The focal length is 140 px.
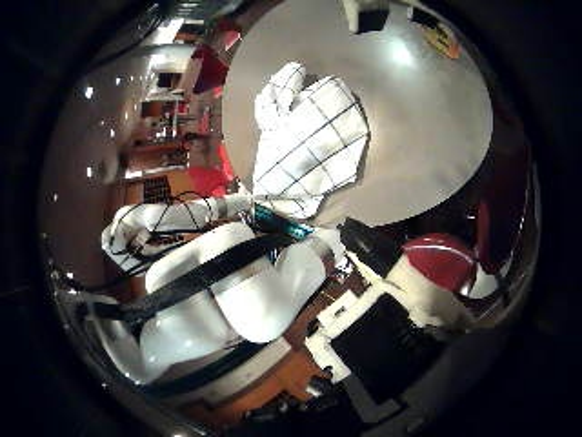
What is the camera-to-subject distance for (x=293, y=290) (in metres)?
0.18

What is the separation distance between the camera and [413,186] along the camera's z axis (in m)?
0.18

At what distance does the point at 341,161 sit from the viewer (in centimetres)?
23.3

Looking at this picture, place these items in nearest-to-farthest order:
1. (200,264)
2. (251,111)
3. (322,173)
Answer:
1. (200,264)
2. (322,173)
3. (251,111)

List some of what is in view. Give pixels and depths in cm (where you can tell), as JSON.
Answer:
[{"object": "dark check", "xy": [310, 137], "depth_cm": 21.2}, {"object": "round white table", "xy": [410, 128]}]

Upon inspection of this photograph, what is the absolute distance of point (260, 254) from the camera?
0.16 metres

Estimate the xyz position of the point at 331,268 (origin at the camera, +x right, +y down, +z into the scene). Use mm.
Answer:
(80, 102, 246)

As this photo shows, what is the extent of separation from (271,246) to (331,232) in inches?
7.13

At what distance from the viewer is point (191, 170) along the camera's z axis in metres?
1.18

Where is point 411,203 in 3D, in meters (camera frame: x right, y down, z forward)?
(0.206, -0.020, 0.183)

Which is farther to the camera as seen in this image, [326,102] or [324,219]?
[324,219]

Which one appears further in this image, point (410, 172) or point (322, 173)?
point (322, 173)

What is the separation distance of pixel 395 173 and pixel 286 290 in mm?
252

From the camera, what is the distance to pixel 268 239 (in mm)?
172

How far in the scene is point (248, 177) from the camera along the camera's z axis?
48.3 cm

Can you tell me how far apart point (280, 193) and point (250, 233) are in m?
0.13

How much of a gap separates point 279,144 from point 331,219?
0.19 m

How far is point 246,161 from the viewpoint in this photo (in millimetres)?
469
